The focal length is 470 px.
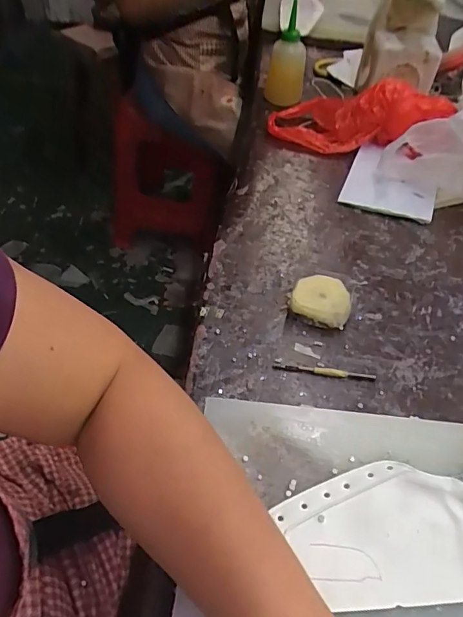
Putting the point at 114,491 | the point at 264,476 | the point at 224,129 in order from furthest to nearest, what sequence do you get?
1. the point at 224,129
2. the point at 264,476
3. the point at 114,491

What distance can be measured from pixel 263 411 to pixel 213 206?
3.815ft

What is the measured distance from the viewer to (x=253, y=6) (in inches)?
46.92

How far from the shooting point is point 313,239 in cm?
59.6

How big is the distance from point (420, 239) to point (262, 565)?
49.7 centimetres

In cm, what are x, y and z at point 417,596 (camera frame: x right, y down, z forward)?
(11.4, 17.7, 28.6)

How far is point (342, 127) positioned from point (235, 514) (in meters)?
0.67

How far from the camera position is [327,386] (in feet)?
1.48

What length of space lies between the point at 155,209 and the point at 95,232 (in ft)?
0.96

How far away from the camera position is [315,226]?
2.043ft

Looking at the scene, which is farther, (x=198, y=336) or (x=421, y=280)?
(x=421, y=280)

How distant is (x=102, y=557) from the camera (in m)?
0.45

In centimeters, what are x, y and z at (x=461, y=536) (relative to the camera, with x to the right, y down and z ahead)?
(14.9, 14.8, 30.3)

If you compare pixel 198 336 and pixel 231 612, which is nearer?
pixel 231 612

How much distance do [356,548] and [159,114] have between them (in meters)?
1.28

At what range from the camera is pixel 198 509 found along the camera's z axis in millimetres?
251

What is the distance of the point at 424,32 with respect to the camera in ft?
2.60

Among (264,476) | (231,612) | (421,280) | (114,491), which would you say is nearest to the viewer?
(231,612)

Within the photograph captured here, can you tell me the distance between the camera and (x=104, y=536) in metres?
0.45

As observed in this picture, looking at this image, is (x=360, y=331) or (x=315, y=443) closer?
(x=315, y=443)

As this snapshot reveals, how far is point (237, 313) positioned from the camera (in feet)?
1.65

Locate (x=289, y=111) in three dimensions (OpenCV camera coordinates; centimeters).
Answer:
(10.1, -34.2, 81.4)

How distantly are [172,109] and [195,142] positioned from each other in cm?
10.7
